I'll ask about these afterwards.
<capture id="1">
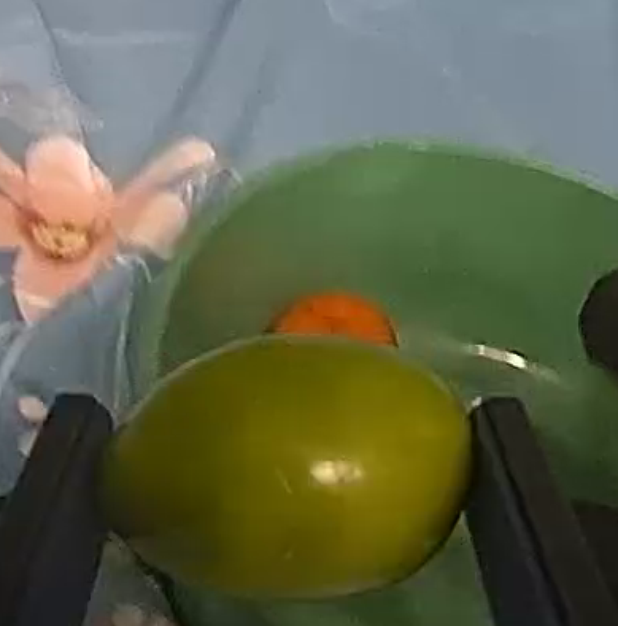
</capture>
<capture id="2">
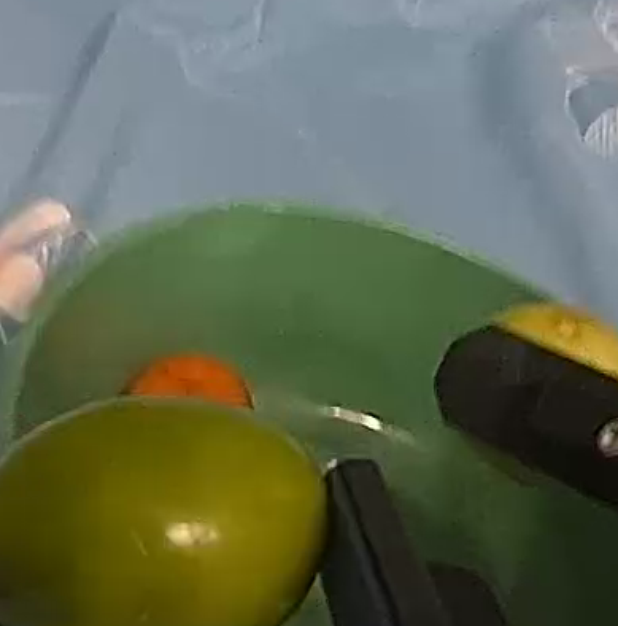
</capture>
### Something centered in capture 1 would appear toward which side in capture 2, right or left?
left

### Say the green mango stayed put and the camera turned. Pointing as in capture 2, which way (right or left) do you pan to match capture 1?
left

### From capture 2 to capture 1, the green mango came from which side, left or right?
left

